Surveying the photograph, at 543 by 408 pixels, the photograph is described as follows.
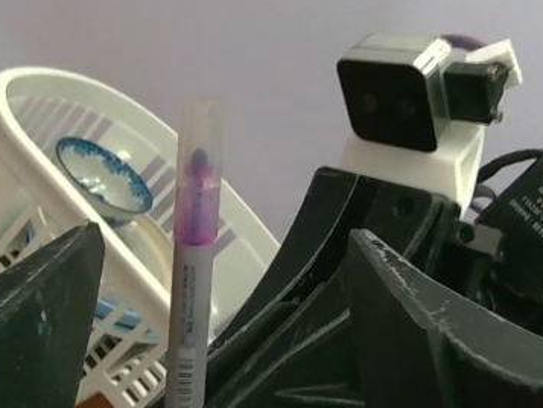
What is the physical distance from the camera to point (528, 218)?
26.8cm

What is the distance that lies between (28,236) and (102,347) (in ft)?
0.366

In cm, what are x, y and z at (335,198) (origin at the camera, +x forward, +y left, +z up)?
(22.8, -2.4, 0.2)

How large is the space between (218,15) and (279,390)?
681 mm

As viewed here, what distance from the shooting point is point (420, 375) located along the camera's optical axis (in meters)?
0.089

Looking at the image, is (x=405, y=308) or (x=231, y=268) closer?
(x=405, y=308)

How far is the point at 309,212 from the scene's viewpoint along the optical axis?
231 mm

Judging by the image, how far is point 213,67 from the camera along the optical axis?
79.9 cm

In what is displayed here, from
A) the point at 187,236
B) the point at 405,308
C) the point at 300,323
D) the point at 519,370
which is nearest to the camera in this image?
the point at 519,370

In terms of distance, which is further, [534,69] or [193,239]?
[534,69]

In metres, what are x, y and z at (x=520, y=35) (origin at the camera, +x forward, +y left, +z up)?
(0.708, -0.302, 0.204)

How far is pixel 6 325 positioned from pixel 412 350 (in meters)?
0.062

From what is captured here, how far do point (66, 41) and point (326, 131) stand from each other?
0.404 m

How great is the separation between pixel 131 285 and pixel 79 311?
1.117 ft

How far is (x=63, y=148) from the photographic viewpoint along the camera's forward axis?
0.620m

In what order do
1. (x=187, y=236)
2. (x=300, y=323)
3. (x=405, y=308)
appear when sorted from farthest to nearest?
(x=300, y=323), (x=187, y=236), (x=405, y=308)

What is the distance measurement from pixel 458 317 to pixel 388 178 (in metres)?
0.156

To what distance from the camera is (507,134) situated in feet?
2.399

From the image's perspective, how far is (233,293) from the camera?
0.757 m

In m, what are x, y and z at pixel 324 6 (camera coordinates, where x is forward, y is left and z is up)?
(0.753, -0.069, 0.256)

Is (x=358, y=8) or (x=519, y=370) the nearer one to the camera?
(x=519, y=370)

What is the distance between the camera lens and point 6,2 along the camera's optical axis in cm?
85.2

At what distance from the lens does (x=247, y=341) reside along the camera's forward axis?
0.195 metres
